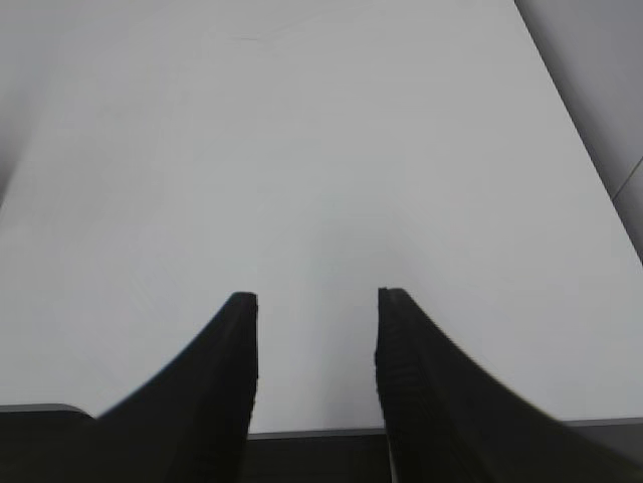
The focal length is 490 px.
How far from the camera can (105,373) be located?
1.131 ft

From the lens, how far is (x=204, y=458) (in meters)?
0.069

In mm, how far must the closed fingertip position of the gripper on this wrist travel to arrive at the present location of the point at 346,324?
248

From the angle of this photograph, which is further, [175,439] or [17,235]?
[17,235]

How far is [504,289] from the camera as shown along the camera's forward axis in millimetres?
380

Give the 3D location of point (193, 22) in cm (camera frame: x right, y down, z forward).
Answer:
(-15.7, -24.1, 59.6)

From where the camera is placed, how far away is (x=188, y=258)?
0.400 meters

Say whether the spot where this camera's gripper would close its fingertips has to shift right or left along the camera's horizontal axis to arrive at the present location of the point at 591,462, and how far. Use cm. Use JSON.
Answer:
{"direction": "right", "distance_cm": 3.2}

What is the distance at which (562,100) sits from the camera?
0.543 metres

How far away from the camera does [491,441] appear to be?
0.208 feet

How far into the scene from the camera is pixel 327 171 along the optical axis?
0.454 meters

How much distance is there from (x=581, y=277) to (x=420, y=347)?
34.8 cm

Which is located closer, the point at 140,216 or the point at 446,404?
the point at 446,404

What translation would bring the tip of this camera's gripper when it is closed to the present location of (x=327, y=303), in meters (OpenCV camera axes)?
(0.004, 0.036, 0.253)

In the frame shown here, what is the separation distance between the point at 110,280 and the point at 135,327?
0.162 feet

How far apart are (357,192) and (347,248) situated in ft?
0.195

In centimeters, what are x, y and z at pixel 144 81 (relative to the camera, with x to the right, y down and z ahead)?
(-19.3, -15.2, 53.3)

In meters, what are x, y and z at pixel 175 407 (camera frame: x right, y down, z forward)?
(-0.022, 0.027, 0.073)

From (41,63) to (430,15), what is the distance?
0.451 meters

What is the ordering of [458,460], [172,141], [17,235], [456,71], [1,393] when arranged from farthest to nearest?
1. [456,71]
2. [172,141]
3. [17,235]
4. [1,393]
5. [458,460]

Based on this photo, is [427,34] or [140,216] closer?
[140,216]

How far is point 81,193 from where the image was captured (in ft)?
1.447

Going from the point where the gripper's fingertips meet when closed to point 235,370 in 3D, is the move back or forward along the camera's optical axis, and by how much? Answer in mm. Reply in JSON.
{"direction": "back", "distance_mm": 28}

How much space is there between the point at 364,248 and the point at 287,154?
12.6cm

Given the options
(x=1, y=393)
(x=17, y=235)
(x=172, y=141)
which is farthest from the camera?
(x=172, y=141)

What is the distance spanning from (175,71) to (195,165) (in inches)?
5.70

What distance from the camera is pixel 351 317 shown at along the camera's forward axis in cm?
36.7
